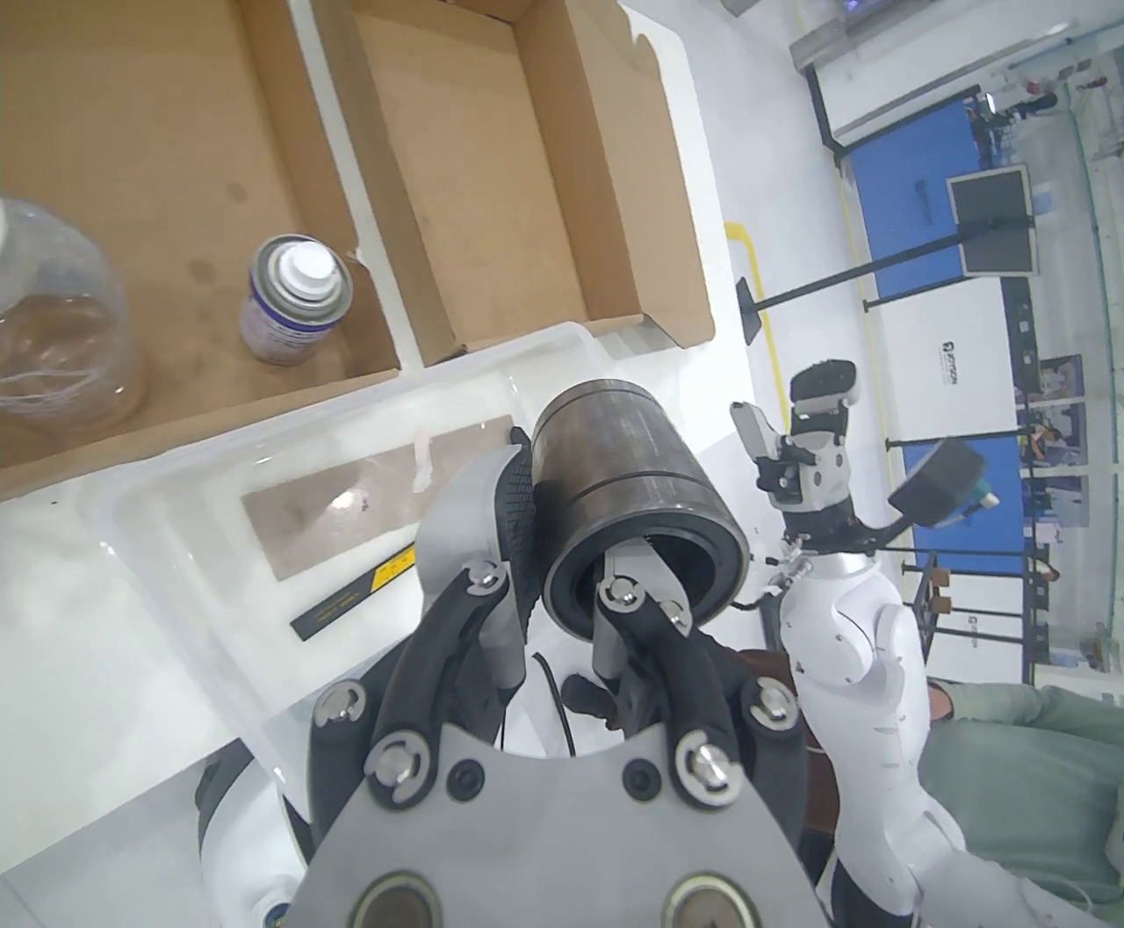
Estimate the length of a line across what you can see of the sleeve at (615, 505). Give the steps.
Real size ≈ 5.1 cm
Endpoints: (535, 517), (717, 492)
Size in the image = √((717 - 535)² + (517 - 492)²) = 184 px
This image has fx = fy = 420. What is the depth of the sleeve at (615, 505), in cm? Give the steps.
Depth = focal length · real size / size in the image = 420 · 5.1 / 184 = 11.6 cm
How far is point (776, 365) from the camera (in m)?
2.629
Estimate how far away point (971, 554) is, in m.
3.502
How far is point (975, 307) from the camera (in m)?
3.318
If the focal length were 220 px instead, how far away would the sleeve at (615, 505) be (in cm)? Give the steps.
Depth = focal length · real size / size in the image = 220 · 5.1 / 184 = 6.1 cm
